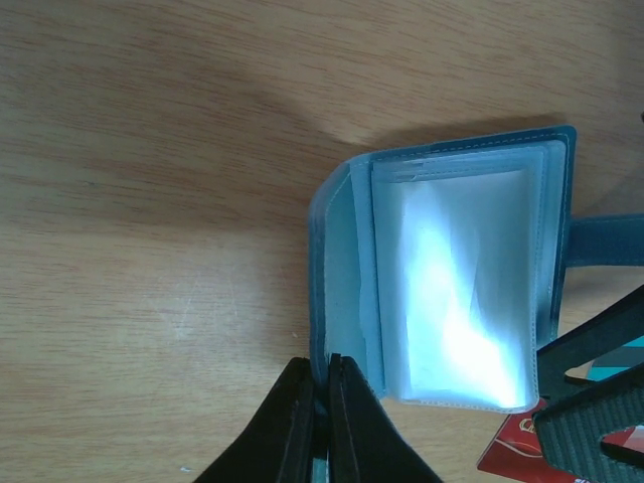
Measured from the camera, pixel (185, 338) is 0.143 meters away.
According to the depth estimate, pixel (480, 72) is 0.140 meters from the camera.
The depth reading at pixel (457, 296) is 0.142 meters.
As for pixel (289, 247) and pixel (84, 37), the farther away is pixel (289, 247).
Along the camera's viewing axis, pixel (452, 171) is 0.133 meters out.
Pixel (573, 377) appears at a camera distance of 0.151 meters.
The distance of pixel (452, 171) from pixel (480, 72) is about 0.039 meters.
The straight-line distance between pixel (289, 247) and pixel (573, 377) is 0.120 meters.
